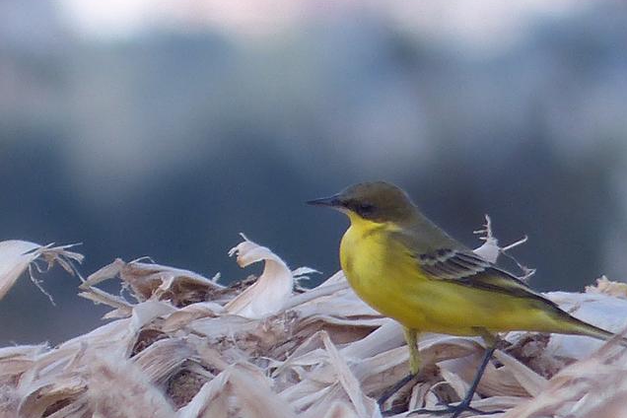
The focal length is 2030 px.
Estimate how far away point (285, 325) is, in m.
0.643
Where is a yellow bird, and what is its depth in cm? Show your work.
Location: (435, 278)
Opposite edges: (308, 203), (607, 336)
Apparent span = √((607 − 308)² + (336 − 203)²) = 327 px
True span ≈ 12.5 cm
Depth = focal length × true span / apparent span = 2030 × 12.5 / 327 = 77.6 cm
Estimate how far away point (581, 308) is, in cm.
68.3
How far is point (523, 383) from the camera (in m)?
0.629
